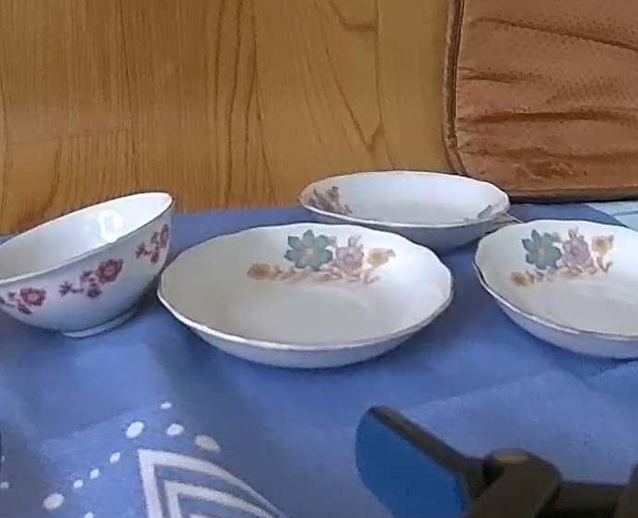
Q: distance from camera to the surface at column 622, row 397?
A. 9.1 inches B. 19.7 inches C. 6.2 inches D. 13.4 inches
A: A.
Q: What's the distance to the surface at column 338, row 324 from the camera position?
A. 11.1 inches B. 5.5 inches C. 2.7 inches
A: A.
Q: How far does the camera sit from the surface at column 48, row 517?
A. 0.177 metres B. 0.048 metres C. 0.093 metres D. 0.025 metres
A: A.
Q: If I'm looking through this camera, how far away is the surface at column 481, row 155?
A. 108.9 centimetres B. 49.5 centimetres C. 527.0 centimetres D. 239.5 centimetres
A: B.
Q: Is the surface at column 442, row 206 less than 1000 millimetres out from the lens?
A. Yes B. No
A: A.
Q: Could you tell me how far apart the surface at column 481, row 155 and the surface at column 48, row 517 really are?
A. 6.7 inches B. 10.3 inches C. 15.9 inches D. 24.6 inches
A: C.
